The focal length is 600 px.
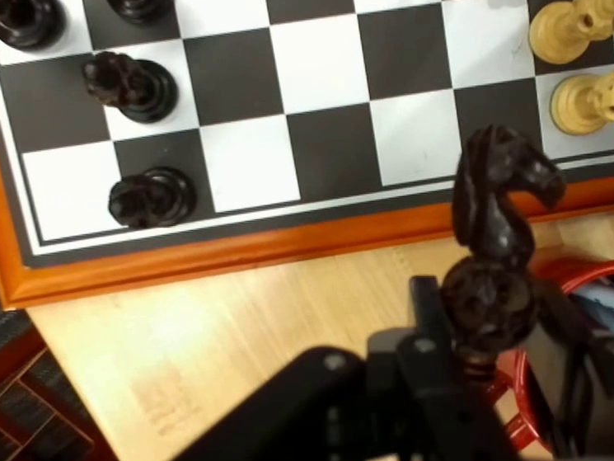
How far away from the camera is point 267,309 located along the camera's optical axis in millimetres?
316

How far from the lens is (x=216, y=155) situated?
0.288 meters

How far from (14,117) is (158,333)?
0.394ft

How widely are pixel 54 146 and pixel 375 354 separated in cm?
21.4

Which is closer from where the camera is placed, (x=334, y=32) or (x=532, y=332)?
(x=532, y=332)

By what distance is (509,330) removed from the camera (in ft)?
0.490

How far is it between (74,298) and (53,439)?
1229mm

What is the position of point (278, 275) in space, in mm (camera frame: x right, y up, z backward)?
(-14, -23, -313)

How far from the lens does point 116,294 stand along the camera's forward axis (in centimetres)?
31.8

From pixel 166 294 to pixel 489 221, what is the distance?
0.205 meters

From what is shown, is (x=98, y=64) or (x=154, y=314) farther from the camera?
(x=154, y=314)

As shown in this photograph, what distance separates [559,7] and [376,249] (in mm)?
140

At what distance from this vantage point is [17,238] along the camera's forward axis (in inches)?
11.64

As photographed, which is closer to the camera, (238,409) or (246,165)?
(238,409)

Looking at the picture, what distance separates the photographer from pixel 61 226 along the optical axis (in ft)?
0.966

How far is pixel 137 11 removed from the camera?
268 millimetres

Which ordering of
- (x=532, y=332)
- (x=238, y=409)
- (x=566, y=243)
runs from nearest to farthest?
(x=238, y=409) < (x=532, y=332) < (x=566, y=243)

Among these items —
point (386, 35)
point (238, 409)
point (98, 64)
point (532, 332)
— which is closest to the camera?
point (238, 409)

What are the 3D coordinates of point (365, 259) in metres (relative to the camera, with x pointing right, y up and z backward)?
(0.030, -0.015, -0.311)

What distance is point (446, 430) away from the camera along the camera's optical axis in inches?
3.53

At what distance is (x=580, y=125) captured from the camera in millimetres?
268

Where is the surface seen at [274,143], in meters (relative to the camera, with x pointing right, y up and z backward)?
(-0.014, 0.040, -0.287)

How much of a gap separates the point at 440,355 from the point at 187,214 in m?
0.187
